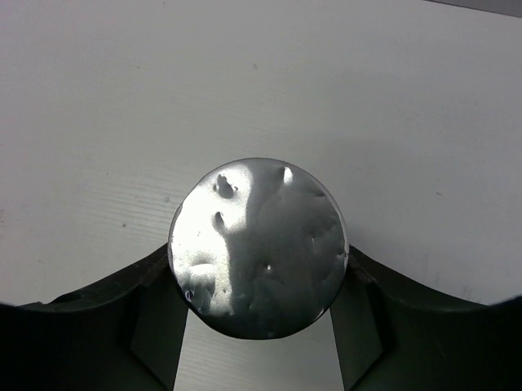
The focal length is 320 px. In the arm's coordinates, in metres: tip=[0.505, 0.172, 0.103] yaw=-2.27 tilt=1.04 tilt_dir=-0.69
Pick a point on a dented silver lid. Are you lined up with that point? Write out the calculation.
Dented silver lid: at (258, 247)
Spot straight below the gripper: (258, 239)
Offset right in the image ≈ 0.002 m
Offset up in the image ≈ -0.005 m
Image right, in the arm's axes = (cos(yaw), sin(yaw)) = (cos(-2.27), sin(-2.27)) = (-0.644, -0.765)
Image up, in the arm's axes = (-sin(yaw), cos(yaw)) = (0.765, -0.644)
Move = offset right · image right + offset up · image up = 0.002 · (-0.644, -0.765) + (-0.005) · (0.765, -0.644) = (-0.005, 0.002) m
New position = tip + move = (0.505, 0.172) + (-0.005, 0.002) = (0.500, 0.174) m
Length of the move = √((-0.005)² + 0.002²) = 0.005 m
Lined up (within 0.02 m)? 0.005 < 0.02, so yes
